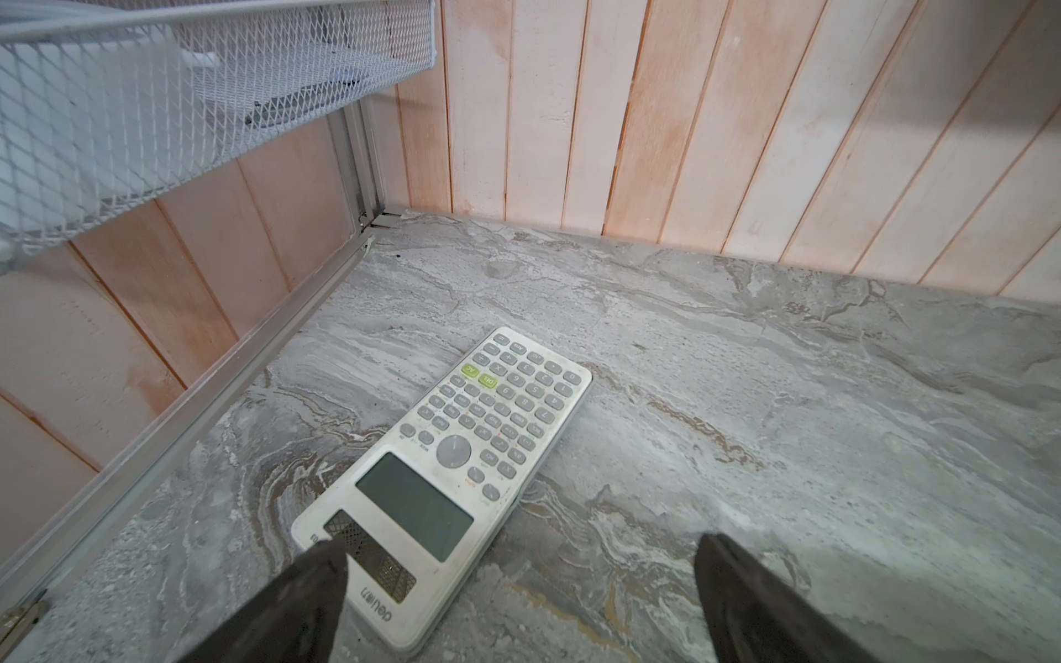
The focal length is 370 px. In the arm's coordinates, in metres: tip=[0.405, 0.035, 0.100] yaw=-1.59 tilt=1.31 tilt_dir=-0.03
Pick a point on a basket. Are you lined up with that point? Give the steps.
Basket: pixel (141, 93)
Where the gripper would land if lowered straight down: (511, 635)
Error right in the image ≈ -0.129 m
Error up in the image ≈ 0.106 m
Image right, in the arm's axes = (cos(yaw), sin(yaw)) = (cos(-1.59), sin(-1.59)) = (-0.019, -1.000)
Image up, in the arm's axes = (-sin(yaw), cos(yaw)) = (1.000, -0.019)
Move = error right × image right + error up × image up = -0.129 × (-0.019, -1.000) + 0.106 × (1.000, -0.019) = (0.108, 0.127) m
Goal = tip + move = (0.405, 0.035) + (0.108, 0.127) = (0.513, 0.162) m
Length of the move = √(0.108² + 0.127²) = 0.167 m
Lined up (within 0.02 m)? 0.167 ≥ 0.02, so no
